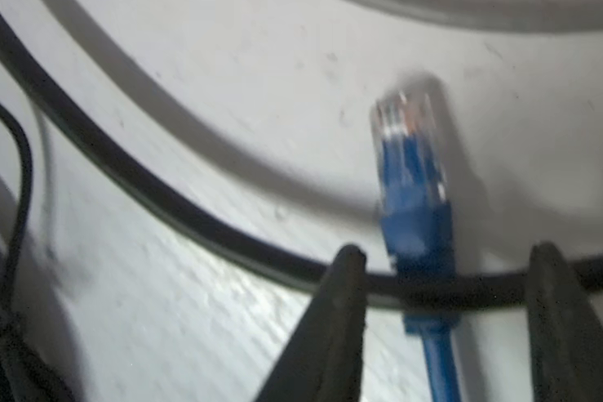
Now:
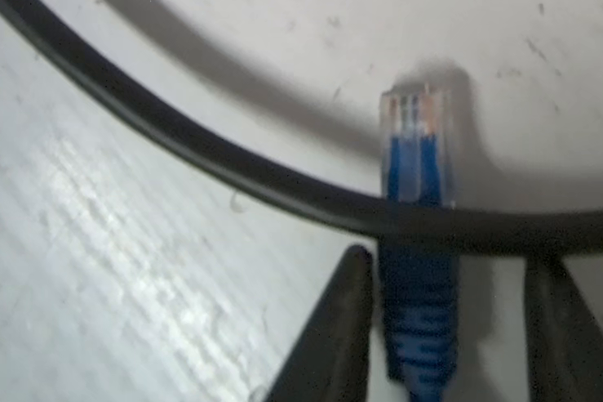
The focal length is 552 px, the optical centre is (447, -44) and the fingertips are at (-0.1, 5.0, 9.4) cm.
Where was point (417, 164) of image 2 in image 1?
[402, 161]
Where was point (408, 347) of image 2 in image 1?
[416, 306]
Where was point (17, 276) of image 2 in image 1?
[131, 294]
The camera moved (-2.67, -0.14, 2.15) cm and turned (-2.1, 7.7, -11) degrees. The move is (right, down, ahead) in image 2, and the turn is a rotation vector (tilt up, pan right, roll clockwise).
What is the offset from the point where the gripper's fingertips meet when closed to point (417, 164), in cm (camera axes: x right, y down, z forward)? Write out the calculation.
In image 1: (402, 161)
Lens distortion: small
With the camera's turn undone = (402, 161) rotated by (2.1, -7.7, 11) degrees = (290, 124)
Disparity in x = 290 - 417 = -127 px
Pixels from centre = 290 - 447 = -157 px
Depth = (focal length × move right - pixels from centre × move ahead) / disparity = (552 × (-2.67) - (-157) × 2.15) / (-127) = (-1473.84 - (-337.55)) / (-127) = -1136.29 / (-127) = 8.9 cm
Right of the camera ≈ -0.5 cm
Down from the camera ≈ 3.1 cm
From the fingertips = (right, down, depth) - fingertips = (-0.5, 3.1, 8.9) - (-0.1, 5.0, 9.4) = (-0.4, -1.9, -0.5) cm
Between the fingers? no
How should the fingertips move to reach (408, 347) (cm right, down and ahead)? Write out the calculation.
In image 1: (416, 306)
Lens distortion: small
With the camera's turn undone = (416, 306) rotated by (2.1, -7.7, 11) degrees = (277, 267)
Disparity in x = 277 - 408 = -131 px
Pixels from centre = 277 - 447 = -170 px
Depth = (focal length × move right - pixels from centre × move ahead) / disparity = (552 × (-2.67) - (-170) × 2.15) / (-131) = (-1473.84 - (-365.5)) / (-131) = -1108.34 / (-131) = 8.5 cm
Right of the camera ≈ -0.6 cm
Down from the camera ≈ 5.7 cm
From the fingertips = (right, down, depth) - fingertips = (-0.6, 5.7, 8.5) - (-0.1, 5.0, 9.4) = (-0.5, 0.7, -0.9) cm
Between the fingers? yes
